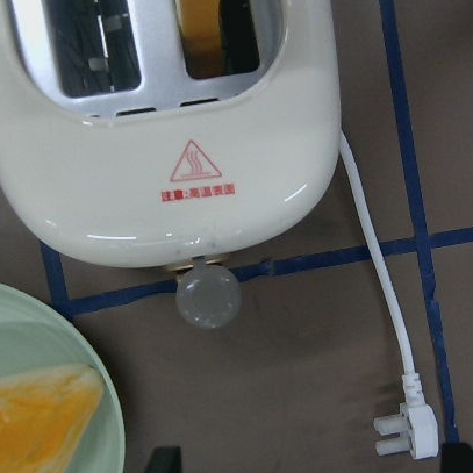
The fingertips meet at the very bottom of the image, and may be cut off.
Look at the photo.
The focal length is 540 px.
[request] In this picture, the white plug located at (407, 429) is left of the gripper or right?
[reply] Right
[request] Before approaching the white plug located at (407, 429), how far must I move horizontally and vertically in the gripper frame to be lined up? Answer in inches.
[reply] Right by 3.1 inches / down by 2.5 inches
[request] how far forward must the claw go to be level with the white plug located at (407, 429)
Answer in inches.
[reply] 7.4 inches
